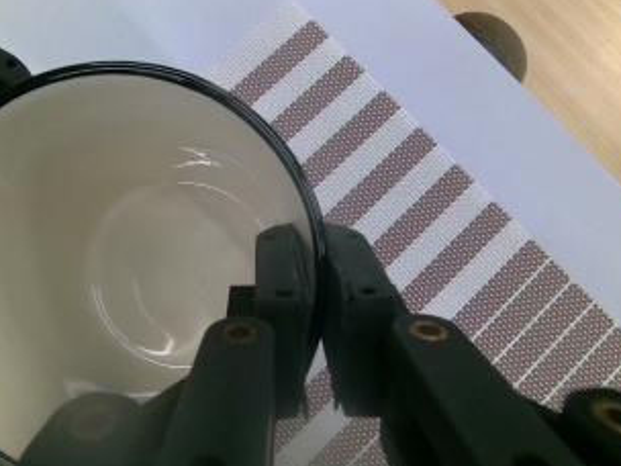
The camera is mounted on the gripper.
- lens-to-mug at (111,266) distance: 154 millimeters
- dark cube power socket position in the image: Not in this picture
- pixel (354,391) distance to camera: 79 millimeters
